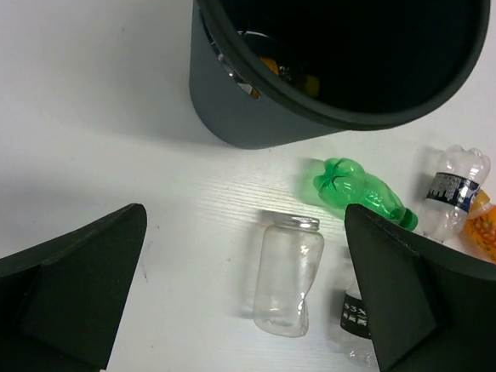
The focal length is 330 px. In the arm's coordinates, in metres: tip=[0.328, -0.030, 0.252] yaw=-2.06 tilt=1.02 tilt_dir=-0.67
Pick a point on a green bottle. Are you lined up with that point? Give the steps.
Green bottle: at (344, 184)
Going straight down, the gripper lands at: (193, 211)
Gap right in the image ~ 0.167 m
Gap up in the image ~ 0.030 m
Image right, in the arm's axes = (cos(yaw), sin(yaw)) = (cos(-2.06), sin(-2.06)) = (-0.470, -0.883)
Image up, in the arm's axes = (-sin(yaw), cos(yaw)) = (0.883, -0.470)
Move = gap right * image right + gap up * image up = 0.167 * (-0.470, -0.883) + 0.030 * (0.883, -0.470) = (-0.052, -0.162) m
Goal = tip + move = (0.328, -0.030) + (-0.052, -0.162) = (0.276, -0.192) m
Distance to move = sqrt((-0.052)**2 + (-0.162)**2) = 0.170 m
Lined up (within 0.02 m)? 0.170 >= 0.02, so no
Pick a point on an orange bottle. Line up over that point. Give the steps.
Orange bottle: at (492, 226)
Going straight down, the gripper lands at: (193, 211)
Gap right in the image ~ 0.398 m
Gap up in the image ~ -0.025 m
Image right, in the arm's axes = (cos(yaw), sin(yaw)) = (cos(-2.06), sin(-2.06)) = (-0.470, -0.883)
Image up, in the arm's axes = (-sin(yaw), cos(yaw)) = (0.883, -0.470)
Move = gap right * image right + gap up * image up = 0.398 * (-0.470, -0.883) + (-0.025) * (0.883, -0.470) = (-0.209, -0.340) m
Goal = tip + move = (0.328, -0.030) + (-0.209, -0.340) = (0.119, -0.370) m
Distance to move = sqrt((-0.209)**2 + (-0.340)**2) = 0.399 m
Already lined up (within 0.02 m)? 0.399 >= 0.02, so no
